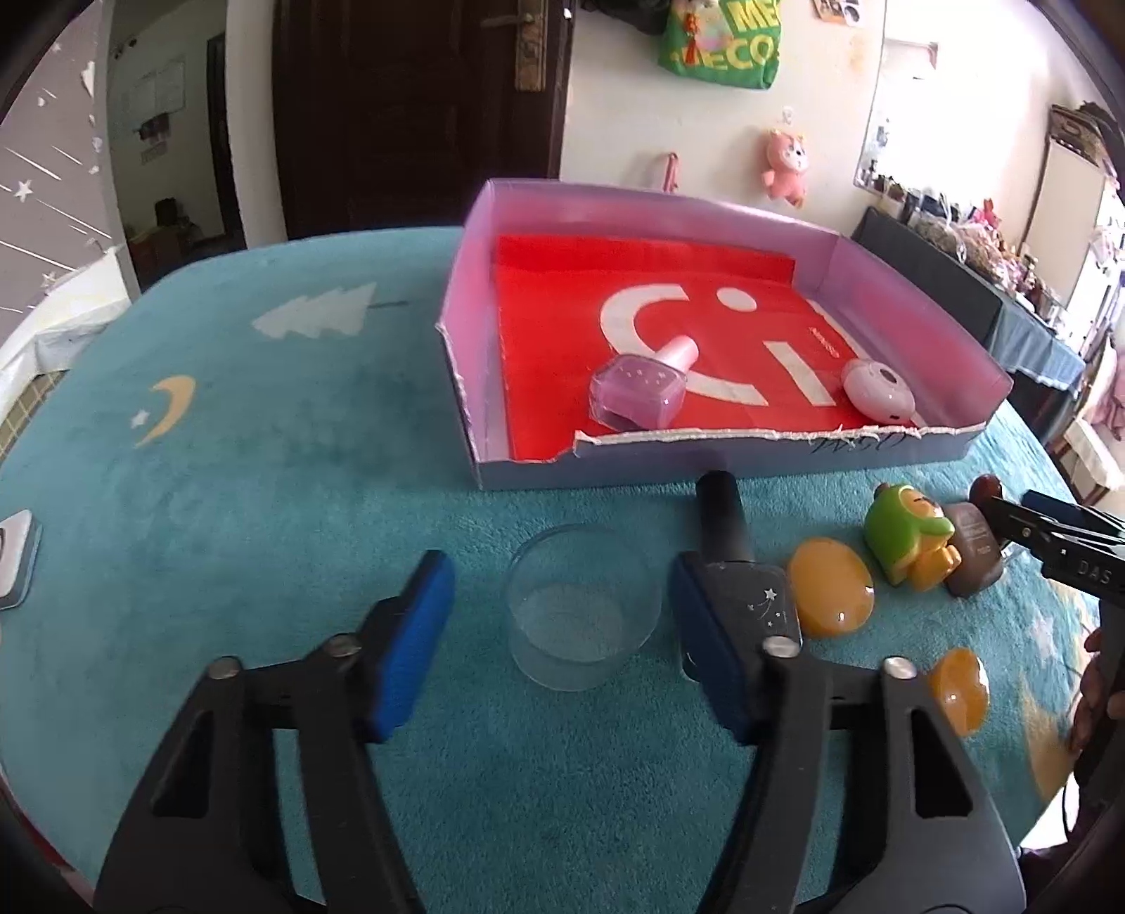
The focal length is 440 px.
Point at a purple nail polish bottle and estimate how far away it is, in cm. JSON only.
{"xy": [634, 391], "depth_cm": 17.1}
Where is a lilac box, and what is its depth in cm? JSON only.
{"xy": [896, 325], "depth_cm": 25.5}
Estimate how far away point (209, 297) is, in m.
0.278
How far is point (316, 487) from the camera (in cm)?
15.4
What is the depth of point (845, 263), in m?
0.300
